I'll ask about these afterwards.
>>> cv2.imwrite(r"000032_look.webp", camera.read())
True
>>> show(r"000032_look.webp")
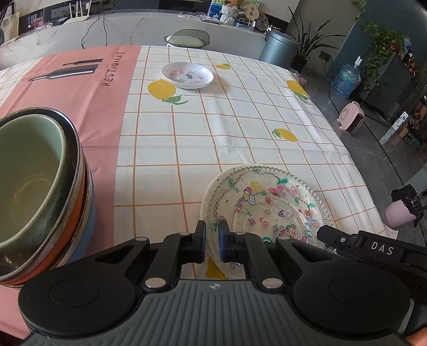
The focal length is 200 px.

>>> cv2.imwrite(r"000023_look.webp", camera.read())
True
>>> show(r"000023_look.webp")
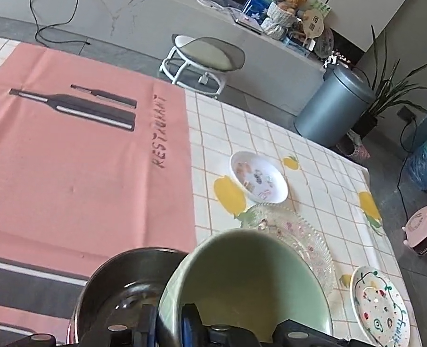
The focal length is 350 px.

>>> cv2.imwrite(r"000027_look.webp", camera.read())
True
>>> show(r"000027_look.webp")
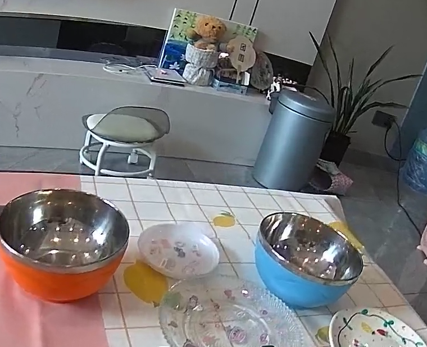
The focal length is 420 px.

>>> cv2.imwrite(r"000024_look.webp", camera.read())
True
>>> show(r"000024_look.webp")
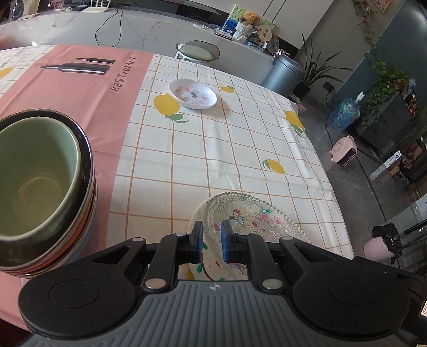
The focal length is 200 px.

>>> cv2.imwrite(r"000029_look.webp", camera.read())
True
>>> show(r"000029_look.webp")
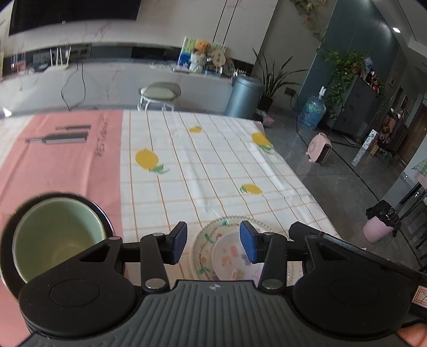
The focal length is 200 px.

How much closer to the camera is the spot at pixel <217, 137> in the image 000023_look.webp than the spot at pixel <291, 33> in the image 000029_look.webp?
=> 1000 mm.
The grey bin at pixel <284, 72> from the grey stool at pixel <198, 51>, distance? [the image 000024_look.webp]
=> ~650 mm.
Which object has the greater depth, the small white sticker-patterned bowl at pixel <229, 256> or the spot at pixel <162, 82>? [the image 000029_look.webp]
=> The spot at pixel <162, 82>.
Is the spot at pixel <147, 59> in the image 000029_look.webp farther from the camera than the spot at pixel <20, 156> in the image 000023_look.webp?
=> Yes.
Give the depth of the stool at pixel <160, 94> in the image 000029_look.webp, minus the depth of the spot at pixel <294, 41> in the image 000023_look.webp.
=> -439 mm.
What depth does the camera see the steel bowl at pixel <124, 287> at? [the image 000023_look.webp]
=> ~204 mm.
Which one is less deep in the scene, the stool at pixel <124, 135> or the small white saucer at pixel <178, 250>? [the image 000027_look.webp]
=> The small white saucer.
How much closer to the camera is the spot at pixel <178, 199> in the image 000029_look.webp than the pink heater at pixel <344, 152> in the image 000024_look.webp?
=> 947 mm.
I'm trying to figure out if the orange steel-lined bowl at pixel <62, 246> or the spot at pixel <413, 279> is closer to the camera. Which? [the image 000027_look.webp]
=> The orange steel-lined bowl at pixel <62, 246>.
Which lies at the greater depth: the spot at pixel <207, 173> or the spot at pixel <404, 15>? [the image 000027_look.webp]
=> The spot at pixel <404, 15>.
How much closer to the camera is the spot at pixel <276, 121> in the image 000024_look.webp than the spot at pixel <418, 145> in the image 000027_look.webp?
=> 1886 mm.
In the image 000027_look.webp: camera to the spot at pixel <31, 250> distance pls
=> ~358 mm.
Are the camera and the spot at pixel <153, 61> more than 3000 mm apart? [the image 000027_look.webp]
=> No.
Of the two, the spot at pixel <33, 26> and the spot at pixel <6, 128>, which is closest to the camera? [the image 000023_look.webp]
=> The spot at pixel <6, 128>.
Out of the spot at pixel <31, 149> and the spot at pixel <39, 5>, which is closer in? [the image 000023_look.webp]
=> The spot at pixel <31, 149>.
